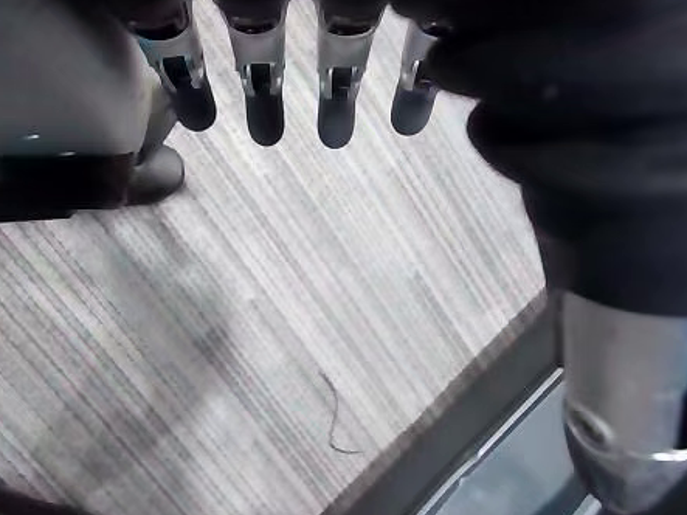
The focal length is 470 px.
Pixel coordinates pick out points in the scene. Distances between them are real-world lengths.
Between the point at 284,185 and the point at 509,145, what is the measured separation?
0.51 m

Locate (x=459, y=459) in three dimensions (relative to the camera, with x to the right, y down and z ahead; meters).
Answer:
(0.125, 0.219, 0.524)

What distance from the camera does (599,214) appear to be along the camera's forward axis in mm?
67

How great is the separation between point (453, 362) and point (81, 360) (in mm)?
462

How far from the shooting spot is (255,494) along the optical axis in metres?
0.54

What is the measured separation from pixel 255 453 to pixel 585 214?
548mm

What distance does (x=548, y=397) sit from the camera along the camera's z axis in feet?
1.81

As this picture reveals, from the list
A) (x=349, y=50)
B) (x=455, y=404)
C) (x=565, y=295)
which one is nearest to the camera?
(x=565, y=295)

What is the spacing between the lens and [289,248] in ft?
1.87

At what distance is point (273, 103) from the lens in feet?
0.54

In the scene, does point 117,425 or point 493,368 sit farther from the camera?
point 493,368

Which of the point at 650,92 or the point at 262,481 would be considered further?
the point at 262,481

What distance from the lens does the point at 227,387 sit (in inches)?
21.04

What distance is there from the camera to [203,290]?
52.7 centimetres

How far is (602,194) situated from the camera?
0.212 feet

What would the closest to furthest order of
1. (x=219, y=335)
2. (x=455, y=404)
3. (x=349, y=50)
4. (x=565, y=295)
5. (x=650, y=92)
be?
1. (x=650, y=92)
2. (x=565, y=295)
3. (x=349, y=50)
4. (x=219, y=335)
5. (x=455, y=404)

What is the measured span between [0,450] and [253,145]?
409 millimetres

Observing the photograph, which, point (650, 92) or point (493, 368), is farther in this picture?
point (493, 368)

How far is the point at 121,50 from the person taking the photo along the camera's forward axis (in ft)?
0.49

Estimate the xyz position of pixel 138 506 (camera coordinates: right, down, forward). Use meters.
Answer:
(-0.217, 0.264, 0.492)

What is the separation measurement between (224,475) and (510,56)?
564 mm

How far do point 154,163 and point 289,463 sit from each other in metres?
0.38

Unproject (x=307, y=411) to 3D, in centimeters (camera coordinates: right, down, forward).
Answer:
(-4.4, 18.7, 57.3)
